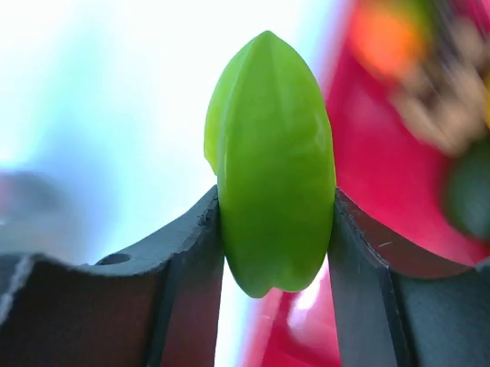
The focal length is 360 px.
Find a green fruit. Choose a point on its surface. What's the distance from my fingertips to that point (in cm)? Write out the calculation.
Where the fingertips would meet: pixel (277, 191), depth ~ 14.9 cm
Green fruit: pixel (269, 142), depth ~ 11.0 cm
Ahead = object depth - fingertip depth = 11.0 - 14.9 = -3.9 cm
Right of the fingertips ~ -0.2 cm
Down from the fingertips ~ -2.0 cm
Straight-line distance = sqrt(ahead**2 + right**2 + down**2) = sqrt((-3.9)**2 + (-0.2)**2 + (-2.0)**2) = 4.4 cm
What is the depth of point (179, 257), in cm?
7.6
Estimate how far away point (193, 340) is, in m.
0.08
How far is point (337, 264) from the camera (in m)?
0.11
